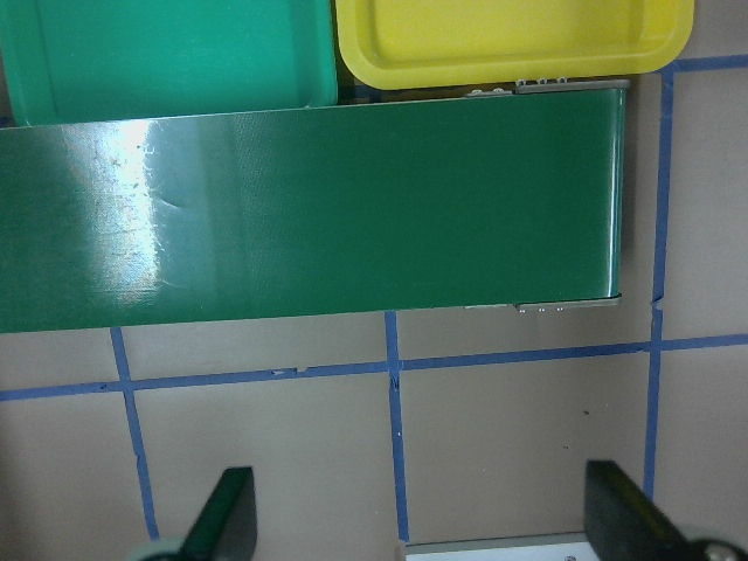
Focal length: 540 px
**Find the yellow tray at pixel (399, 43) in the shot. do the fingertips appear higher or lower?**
lower

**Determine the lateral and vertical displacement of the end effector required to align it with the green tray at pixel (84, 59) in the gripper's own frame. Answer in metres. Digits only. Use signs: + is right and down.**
-0.245, -0.203

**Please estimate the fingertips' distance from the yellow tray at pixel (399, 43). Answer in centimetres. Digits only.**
36.5

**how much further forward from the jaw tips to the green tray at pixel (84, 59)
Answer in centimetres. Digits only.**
29.5

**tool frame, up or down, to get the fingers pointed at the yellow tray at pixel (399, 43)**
up

